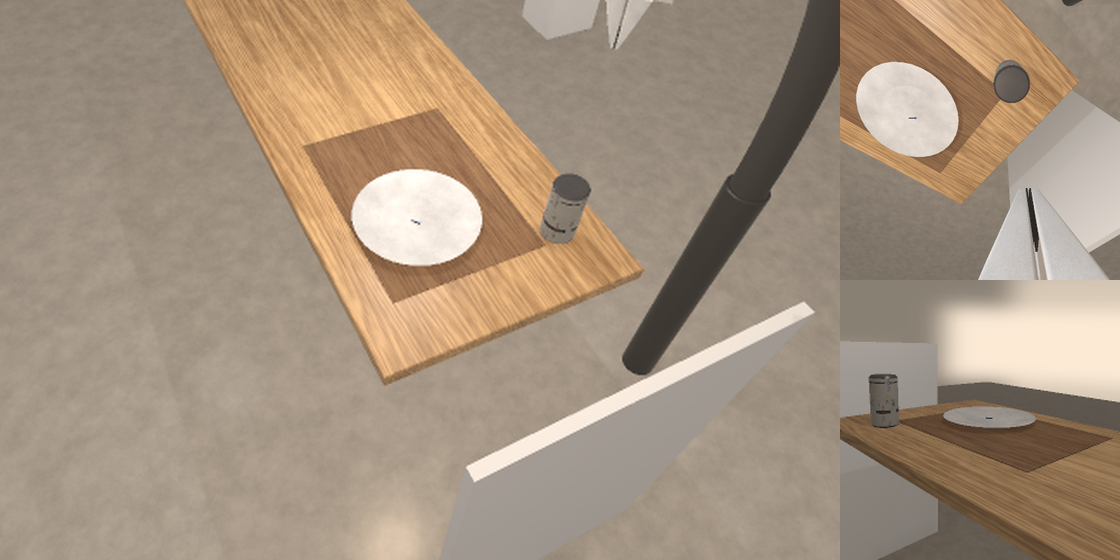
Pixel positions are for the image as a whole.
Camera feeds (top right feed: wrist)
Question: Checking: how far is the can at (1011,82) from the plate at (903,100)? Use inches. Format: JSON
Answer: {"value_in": 11.4}

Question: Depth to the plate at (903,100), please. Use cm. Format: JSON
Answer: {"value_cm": 49.7}

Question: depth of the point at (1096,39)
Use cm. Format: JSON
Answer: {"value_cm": 93.8}

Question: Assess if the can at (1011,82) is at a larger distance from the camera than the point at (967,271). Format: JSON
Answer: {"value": false}

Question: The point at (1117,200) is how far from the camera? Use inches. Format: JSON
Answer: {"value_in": 16.2}

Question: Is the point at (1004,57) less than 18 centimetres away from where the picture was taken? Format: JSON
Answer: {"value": false}

